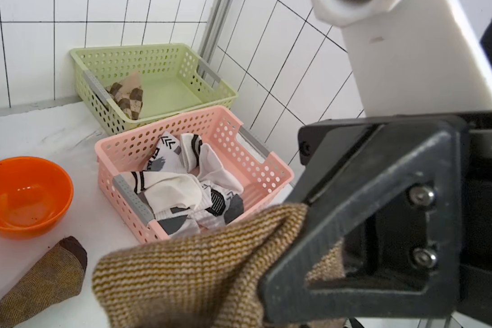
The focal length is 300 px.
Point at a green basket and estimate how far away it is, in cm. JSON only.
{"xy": [181, 83], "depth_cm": 77.5}
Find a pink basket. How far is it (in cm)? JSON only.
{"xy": [124, 152], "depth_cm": 49.3}
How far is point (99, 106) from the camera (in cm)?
55.2
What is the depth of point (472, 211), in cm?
9.7
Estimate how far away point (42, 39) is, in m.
0.53
